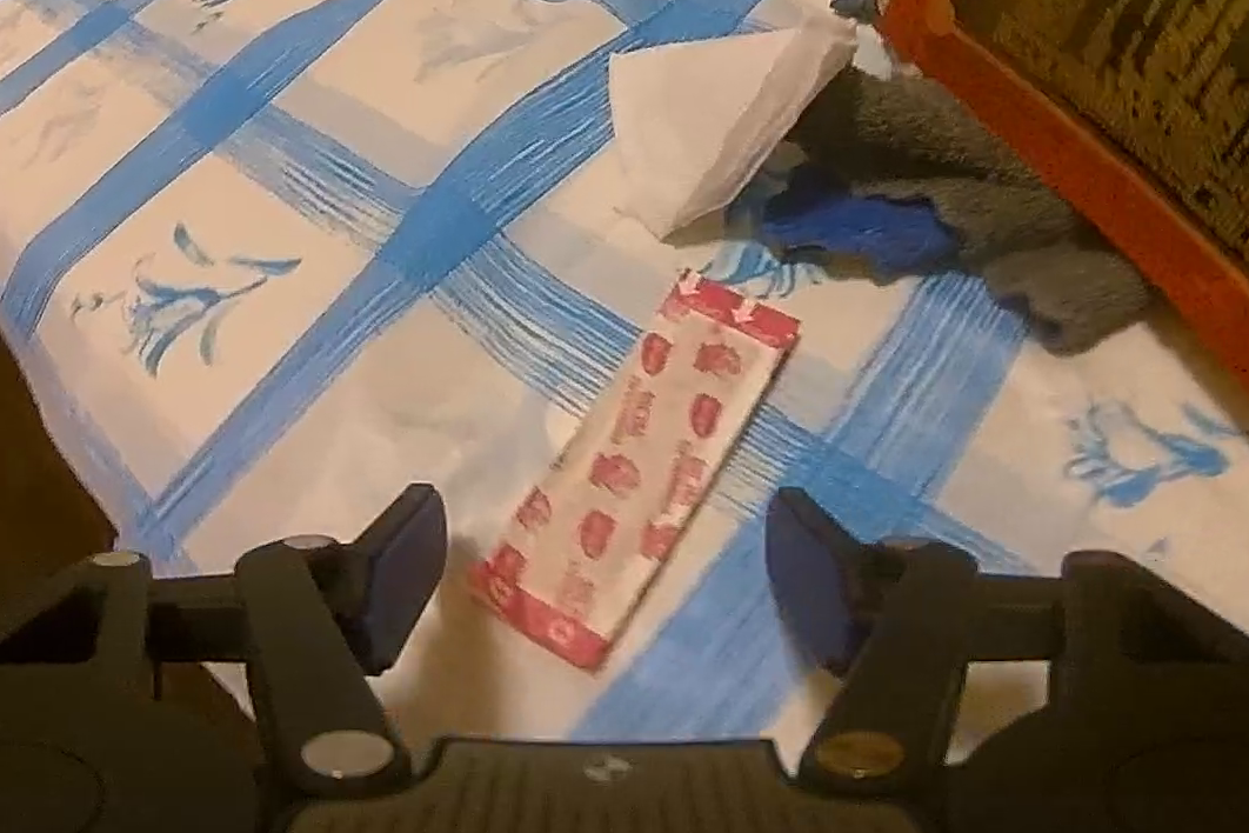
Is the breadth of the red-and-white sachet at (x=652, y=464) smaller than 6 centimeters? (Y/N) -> Y
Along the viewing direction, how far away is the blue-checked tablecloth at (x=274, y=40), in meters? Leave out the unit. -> 0.292
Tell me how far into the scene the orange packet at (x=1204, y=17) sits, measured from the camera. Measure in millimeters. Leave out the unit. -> 144
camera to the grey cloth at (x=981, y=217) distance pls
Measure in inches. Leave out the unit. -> 7.6
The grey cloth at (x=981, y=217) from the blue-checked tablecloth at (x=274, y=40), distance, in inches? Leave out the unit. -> 9.5
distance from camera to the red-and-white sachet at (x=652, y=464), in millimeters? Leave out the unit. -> 180
